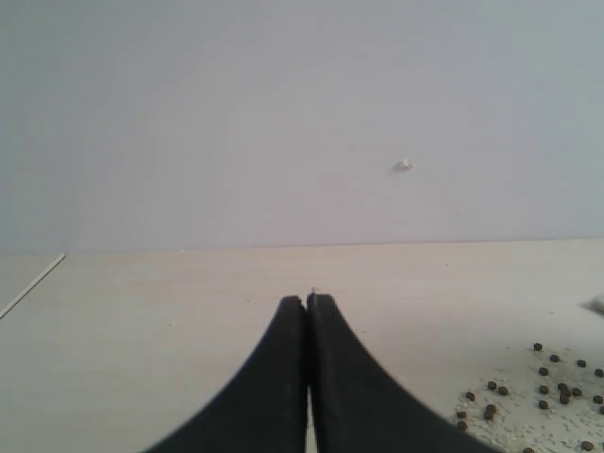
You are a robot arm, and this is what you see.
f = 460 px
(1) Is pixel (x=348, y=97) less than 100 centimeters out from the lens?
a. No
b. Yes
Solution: b
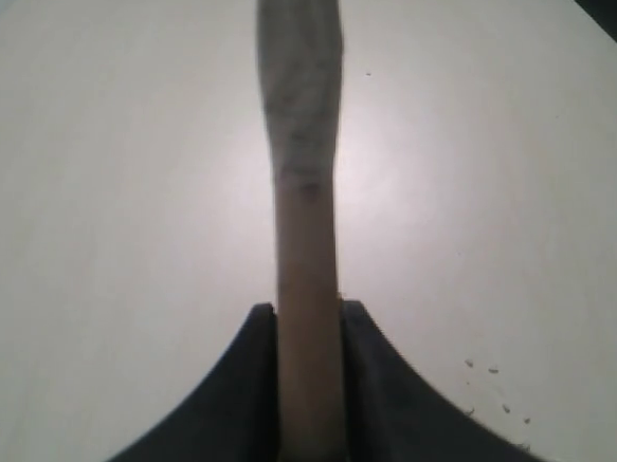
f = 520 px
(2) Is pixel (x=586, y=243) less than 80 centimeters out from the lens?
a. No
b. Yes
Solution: b
